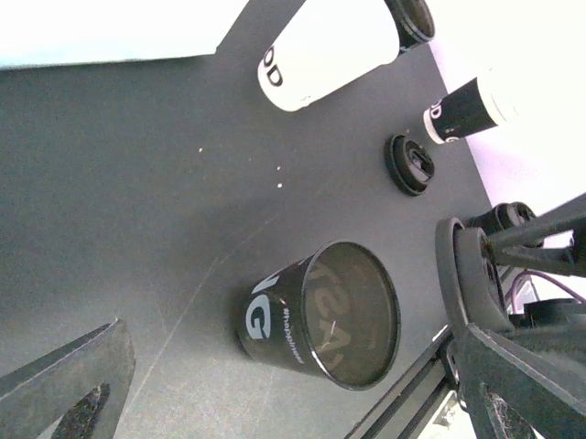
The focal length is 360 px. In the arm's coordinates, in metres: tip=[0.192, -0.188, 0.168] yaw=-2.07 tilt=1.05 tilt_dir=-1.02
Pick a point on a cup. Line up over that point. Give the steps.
Cup: at (320, 317)
Where the gripper would land: (116, 358)
Gap right in the picture ≈ 0.138 m
Gap up in the picture ≈ 0.035 m
Picture right, in the arm's axes = (cos(yaw), sin(yaw)) = (cos(-2.07), sin(-2.07)) = (-0.479, -0.878)
Picture up, in the arm's axes = (-sin(yaw), cos(yaw)) = (0.878, -0.479)
Move = gap right · picture right + gap up · picture up = 0.138 · (-0.479, -0.878) + 0.035 · (0.878, -0.479) = (-0.035, -0.138) m
New position = tip + move = (0.192, -0.188) + (-0.035, -0.138) = (0.157, -0.326) m
Distance to move = √((-0.035)² + (-0.138)²) = 0.142 m
Already lined up (within 0.02 m)? 0.142 ≥ 0.02, so no
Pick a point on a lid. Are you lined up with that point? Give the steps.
Lid: at (409, 164)
Where the gripper would land: (116, 358)
Gap right in the picture ≈ 0.303 m
Gap up in the picture ≈ 0.246 m
Picture right, in the arm's axes = (cos(yaw), sin(yaw)) = (cos(-2.07), sin(-2.07)) = (-0.479, -0.878)
Picture up, in the arm's axes = (-sin(yaw), cos(yaw)) = (0.878, -0.479)
Move = gap right · picture right + gap up · picture up = 0.303 · (-0.479, -0.878) + 0.246 · (0.878, -0.479) = (0.071, -0.384) m
New position = tip + move = (0.192, -0.188) + (0.071, -0.384) = (0.263, -0.572) m
Distance to move = √(0.071² + (-0.384)²) = 0.391 m
Lined up (within 0.02 m)? 0.391 ≥ 0.02, so no
